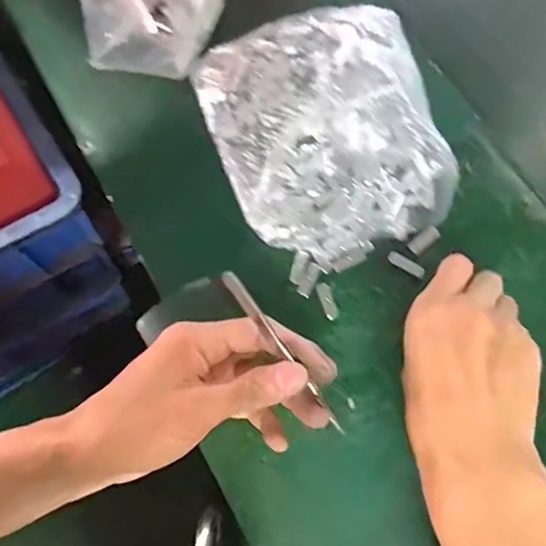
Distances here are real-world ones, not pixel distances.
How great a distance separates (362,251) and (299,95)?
0.128 meters

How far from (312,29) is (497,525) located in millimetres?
357

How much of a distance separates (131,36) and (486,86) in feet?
3.454

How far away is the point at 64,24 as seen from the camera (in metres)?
0.476

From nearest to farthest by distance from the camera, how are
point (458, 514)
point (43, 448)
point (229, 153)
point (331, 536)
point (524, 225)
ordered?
point (458, 514) < point (43, 448) < point (331, 536) < point (524, 225) < point (229, 153)

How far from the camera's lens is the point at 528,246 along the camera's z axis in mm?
368

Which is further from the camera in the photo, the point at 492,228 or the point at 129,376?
the point at 492,228

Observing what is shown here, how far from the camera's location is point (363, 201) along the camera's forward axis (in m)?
0.395

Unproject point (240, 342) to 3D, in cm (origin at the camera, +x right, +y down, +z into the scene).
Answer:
(-1.8, 3.9, 29.0)

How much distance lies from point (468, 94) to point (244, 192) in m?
1.034

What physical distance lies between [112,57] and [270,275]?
0.629 ft

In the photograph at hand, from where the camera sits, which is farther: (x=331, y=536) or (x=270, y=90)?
(x=270, y=90)

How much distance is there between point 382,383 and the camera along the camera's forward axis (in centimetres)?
35.5

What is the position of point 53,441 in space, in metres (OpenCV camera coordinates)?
(-0.112, 0.086, 0.265)

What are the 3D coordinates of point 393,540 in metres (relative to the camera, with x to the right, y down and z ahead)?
(0.076, 0.168, 0.314)

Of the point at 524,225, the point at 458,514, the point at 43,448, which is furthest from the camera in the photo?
the point at 524,225

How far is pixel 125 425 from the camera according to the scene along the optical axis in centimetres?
26.4

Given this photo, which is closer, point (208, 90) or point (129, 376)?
point (129, 376)

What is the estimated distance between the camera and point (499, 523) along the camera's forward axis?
22.1 centimetres

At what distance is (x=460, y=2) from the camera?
115.9 centimetres

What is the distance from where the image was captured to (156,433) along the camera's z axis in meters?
0.266

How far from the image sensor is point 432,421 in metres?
0.255

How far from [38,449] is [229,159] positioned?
24.4 cm
